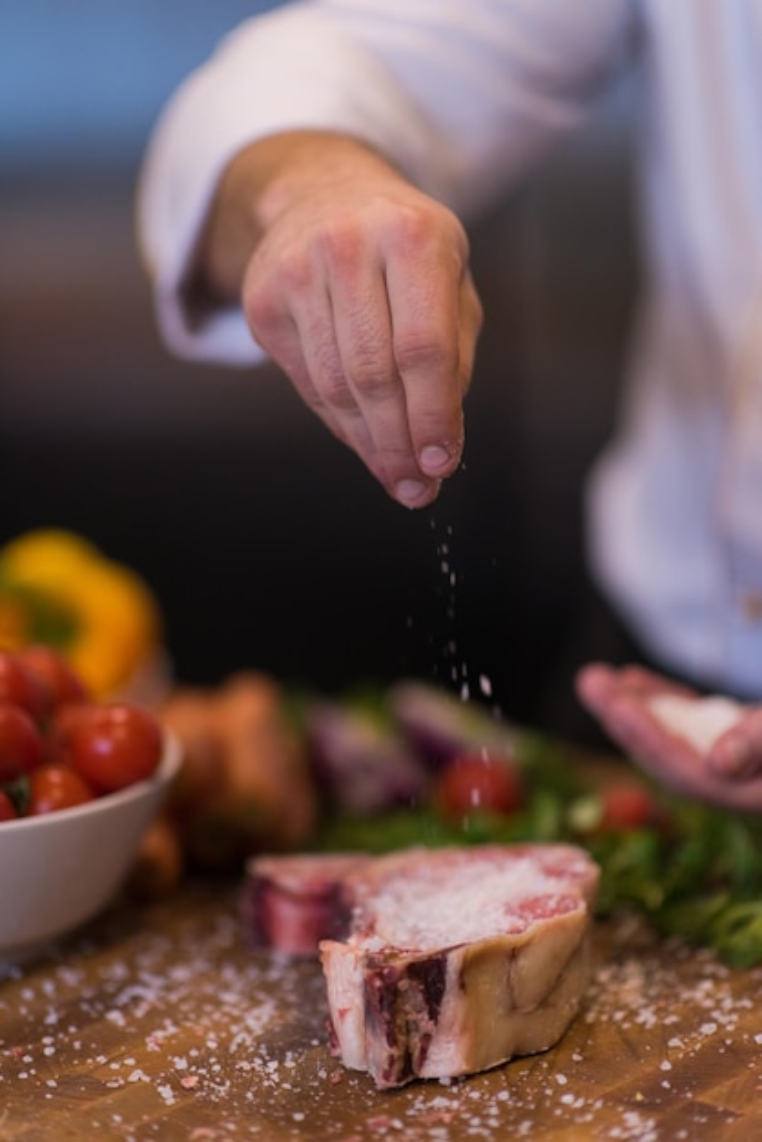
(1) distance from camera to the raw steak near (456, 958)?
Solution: about 98.8 centimetres
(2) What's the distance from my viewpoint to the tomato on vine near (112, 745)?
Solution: about 111.5 centimetres
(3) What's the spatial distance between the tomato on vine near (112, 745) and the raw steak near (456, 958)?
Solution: about 20.9 centimetres
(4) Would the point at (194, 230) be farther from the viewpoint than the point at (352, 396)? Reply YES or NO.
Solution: YES
